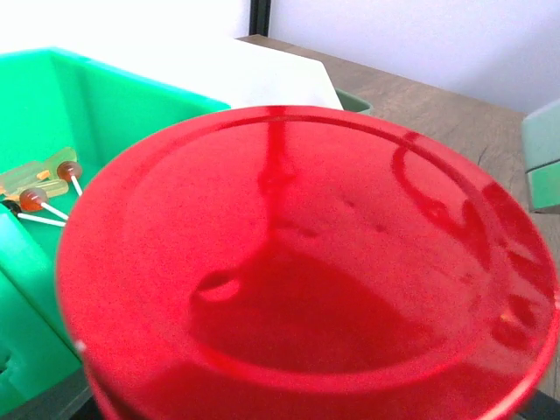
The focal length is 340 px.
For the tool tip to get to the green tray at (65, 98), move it 5.8in left, 1.8in up and 6.6in forward.
